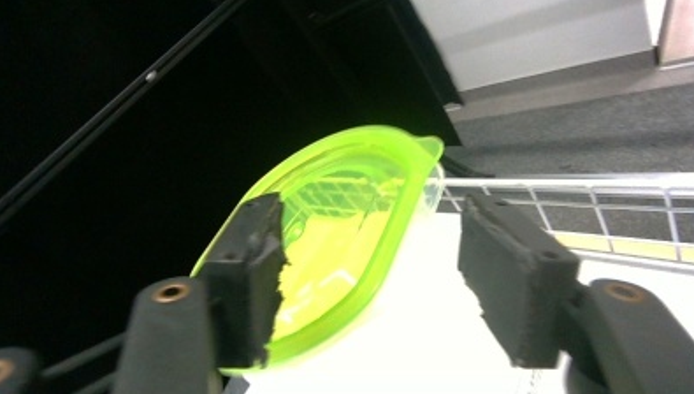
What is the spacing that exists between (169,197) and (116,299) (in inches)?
11.92

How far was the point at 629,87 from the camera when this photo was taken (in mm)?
1389

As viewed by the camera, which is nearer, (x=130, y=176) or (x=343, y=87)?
(x=130, y=176)

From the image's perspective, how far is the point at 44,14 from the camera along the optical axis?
2.814 feet

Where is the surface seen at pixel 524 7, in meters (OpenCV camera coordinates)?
(0.684, -0.729, 1.483)

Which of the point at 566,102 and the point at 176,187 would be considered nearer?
the point at 176,187

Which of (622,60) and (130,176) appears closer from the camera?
(130,176)

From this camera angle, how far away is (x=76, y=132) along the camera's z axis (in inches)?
35.87

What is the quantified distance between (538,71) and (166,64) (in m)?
1.478

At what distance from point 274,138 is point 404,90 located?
0.574 m

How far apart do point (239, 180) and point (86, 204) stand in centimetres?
41.1

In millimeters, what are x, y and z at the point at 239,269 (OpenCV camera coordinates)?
(-20, 14, 72)

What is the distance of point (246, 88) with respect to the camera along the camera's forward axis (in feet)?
3.848

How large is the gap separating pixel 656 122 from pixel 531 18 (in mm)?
596

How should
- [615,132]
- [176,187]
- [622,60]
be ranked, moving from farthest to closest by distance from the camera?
[622,60], [615,132], [176,187]

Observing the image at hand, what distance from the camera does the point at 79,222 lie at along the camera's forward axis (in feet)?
3.056

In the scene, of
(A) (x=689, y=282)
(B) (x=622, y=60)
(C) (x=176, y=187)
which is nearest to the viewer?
(A) (x=689, y=282)

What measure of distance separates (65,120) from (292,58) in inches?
26.32

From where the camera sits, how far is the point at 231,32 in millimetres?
1119

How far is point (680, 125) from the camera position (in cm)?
117.5

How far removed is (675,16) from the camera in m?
1.298

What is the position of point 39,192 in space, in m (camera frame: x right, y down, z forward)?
(-0.724, -0.010, 0.876)

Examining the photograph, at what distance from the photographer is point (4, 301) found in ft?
2.786
